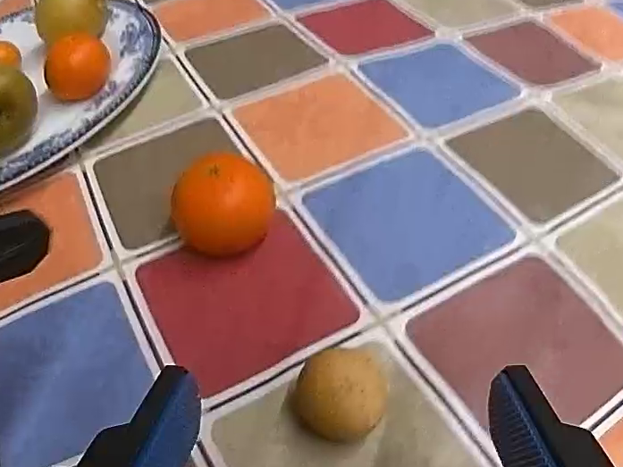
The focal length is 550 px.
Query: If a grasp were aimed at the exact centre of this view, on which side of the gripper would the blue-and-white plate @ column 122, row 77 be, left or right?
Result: left
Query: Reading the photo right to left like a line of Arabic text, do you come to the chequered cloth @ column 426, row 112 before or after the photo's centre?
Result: before
